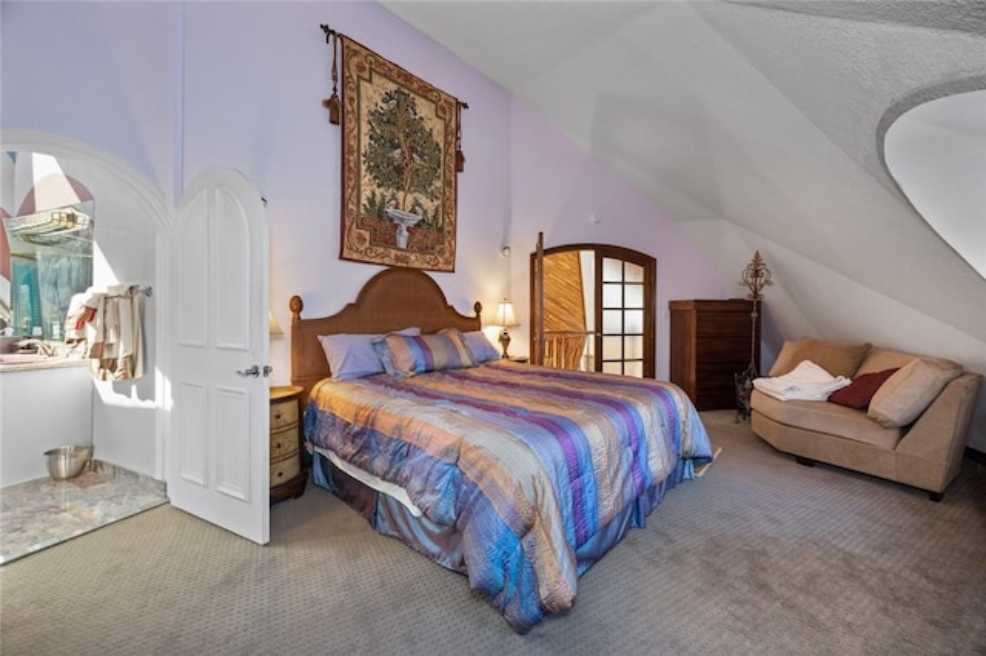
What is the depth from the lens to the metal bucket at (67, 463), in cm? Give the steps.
Edge pixels: (43, 455), (91, 455)
Real size across the view: about 33.0 cm
Apparent size = 91 - 43 = 48 px
Focal length: about 440 px
Depth = focal length * real size / apparent size = 440 * 33.0 / 48 = 302.5 cm
